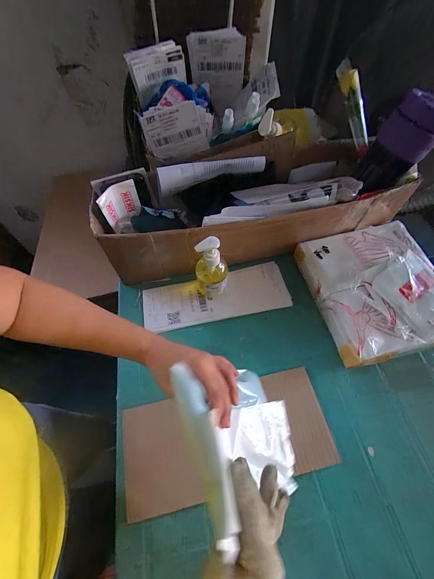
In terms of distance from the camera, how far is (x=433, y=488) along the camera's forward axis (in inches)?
14.87

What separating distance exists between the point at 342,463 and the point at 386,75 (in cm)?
112.3

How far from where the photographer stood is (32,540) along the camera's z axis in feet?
0.612

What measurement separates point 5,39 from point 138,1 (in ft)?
1.142

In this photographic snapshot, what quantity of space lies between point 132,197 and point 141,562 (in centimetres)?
57.0

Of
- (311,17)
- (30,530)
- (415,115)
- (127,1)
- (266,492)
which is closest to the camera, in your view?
(30,530)

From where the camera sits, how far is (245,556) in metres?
0.221

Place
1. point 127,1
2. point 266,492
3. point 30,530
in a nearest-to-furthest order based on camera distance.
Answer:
point 30,530
point 266,492
point 127,1

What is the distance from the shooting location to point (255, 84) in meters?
0.554

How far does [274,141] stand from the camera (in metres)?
0.512

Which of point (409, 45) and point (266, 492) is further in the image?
point (409, 45)

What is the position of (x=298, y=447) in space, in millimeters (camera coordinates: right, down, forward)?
(132, 256, 417)

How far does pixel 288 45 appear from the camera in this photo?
2.819 ft

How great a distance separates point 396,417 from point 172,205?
58.0 cm

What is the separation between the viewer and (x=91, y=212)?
461mm

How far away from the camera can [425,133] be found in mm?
424

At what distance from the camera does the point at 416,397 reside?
0.450 metres

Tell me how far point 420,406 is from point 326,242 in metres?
0.338

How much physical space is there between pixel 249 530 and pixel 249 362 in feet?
0.894

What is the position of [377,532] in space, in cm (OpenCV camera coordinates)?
(23.0, 34.6, 36.8)

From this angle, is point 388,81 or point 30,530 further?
point 388,81

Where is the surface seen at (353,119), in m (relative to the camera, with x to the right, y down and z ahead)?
(0.281, -0.349, 0.527)

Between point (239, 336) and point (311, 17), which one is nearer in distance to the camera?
point (239, 336)
